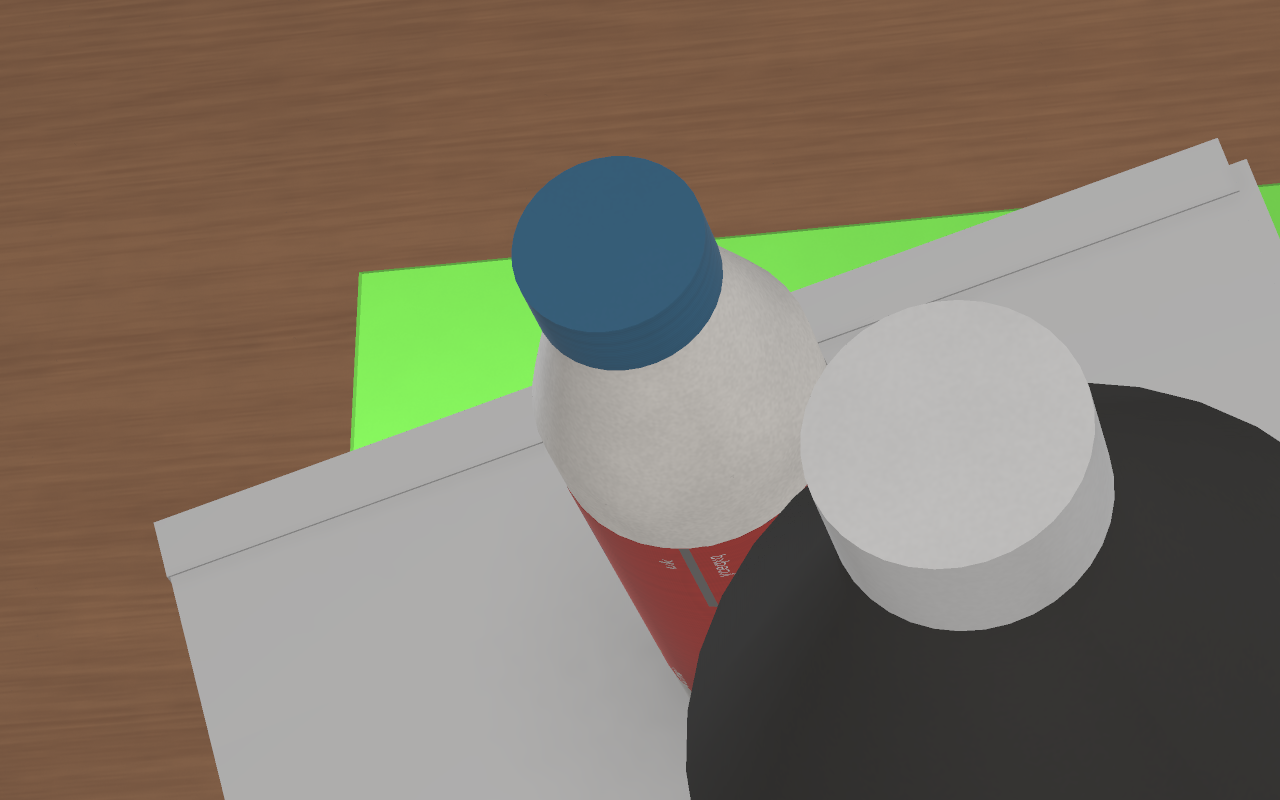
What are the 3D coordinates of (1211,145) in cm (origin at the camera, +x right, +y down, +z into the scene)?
(10.7, -4.8, 77.9)

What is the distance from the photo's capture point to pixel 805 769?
458 millimetres

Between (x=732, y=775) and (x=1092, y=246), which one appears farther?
(x=1092, y=246)

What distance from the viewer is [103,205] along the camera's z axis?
254.4cm

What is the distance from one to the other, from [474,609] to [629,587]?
0.078 meters

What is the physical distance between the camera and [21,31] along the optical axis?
261.5 cm

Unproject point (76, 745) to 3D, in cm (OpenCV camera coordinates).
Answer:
(-32.4, 19.9, 238.4)

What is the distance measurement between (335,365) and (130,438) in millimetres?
130

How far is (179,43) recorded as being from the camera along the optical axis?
258.4 cm

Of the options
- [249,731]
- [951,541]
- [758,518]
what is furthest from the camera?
[249,731]

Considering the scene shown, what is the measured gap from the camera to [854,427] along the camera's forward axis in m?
0.420

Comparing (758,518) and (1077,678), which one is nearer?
(1077,678)

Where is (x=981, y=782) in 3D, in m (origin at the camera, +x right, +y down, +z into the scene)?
(0.036, 0.041, 0.442)

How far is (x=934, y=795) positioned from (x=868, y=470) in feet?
0.150

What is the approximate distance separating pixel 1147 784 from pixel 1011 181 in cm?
197.9

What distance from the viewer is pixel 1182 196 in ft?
2.545

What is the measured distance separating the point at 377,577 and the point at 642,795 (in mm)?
70

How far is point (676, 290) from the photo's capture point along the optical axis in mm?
617

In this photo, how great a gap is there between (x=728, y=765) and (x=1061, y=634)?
0.062m

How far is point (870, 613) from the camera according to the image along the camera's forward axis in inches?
17.03

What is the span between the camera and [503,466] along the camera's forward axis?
0.783m

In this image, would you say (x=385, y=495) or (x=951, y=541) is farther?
(x=385, y=495)

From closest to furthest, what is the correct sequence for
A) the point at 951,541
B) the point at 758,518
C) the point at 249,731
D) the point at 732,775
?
the point at 951,541, the point at 732,775, the point at 758,518, the point at 249,731
